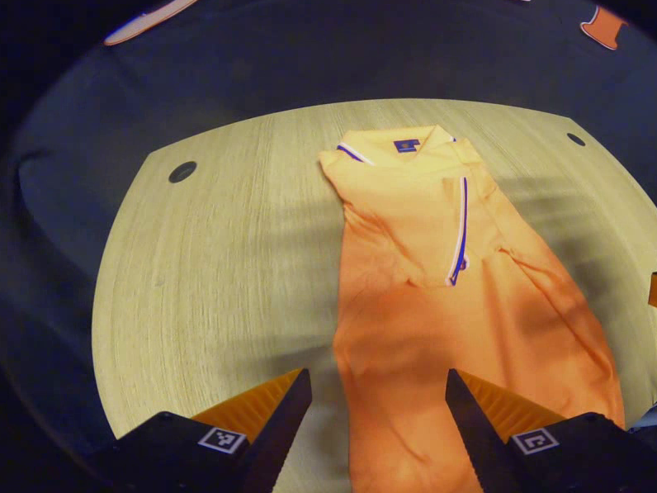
[INFO] the counter at [220, 270] distance to camera: 11 inches
[INFO] camera-to-pixel [320, 290] distance: 10 inches
[INFO] camera range to the orange polo shirt at [443, 310]: 9 inches
